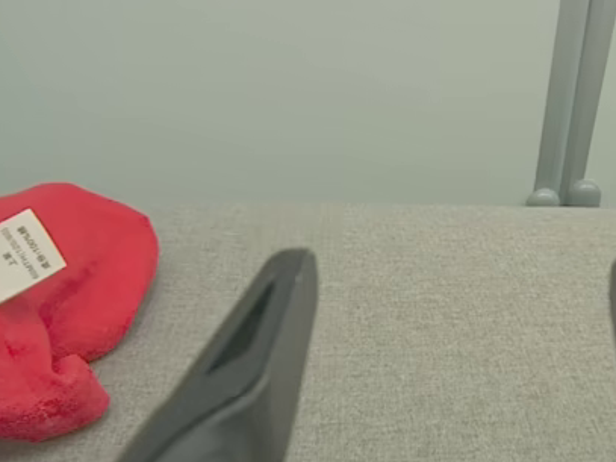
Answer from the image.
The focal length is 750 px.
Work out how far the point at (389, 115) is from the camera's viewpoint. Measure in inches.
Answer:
29.1
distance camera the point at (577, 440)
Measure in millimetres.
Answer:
266
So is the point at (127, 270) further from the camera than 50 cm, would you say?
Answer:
No
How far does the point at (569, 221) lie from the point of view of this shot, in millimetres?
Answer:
444
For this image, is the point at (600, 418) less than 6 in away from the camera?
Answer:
No
